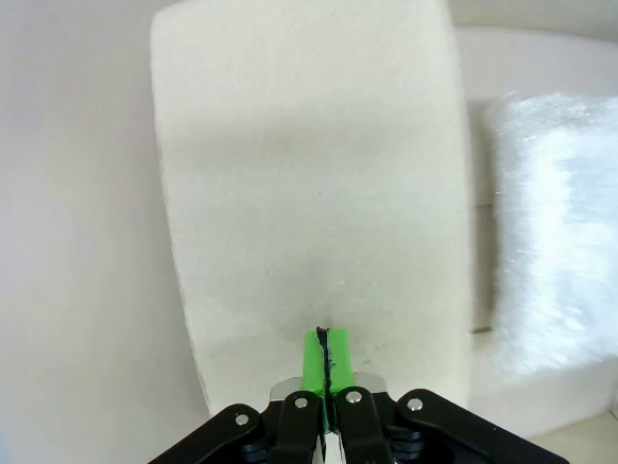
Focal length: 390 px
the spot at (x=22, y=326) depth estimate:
28.1 cm
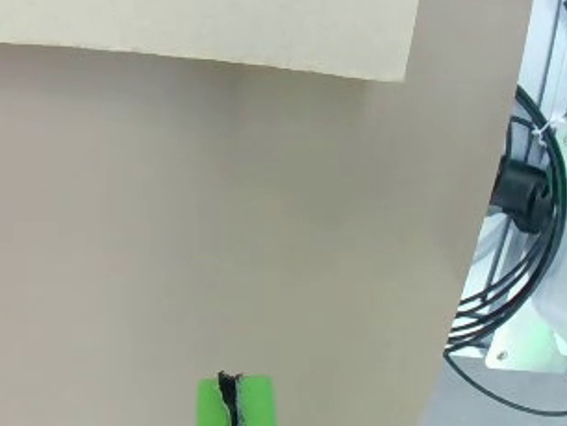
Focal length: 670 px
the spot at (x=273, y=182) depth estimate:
39.1 cm
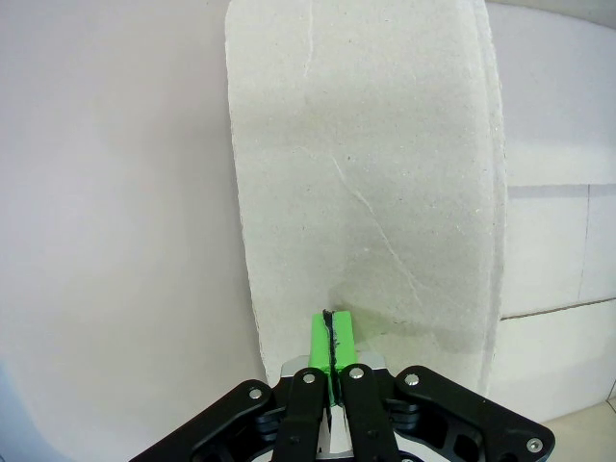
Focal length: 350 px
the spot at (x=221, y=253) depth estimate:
22.5 cm
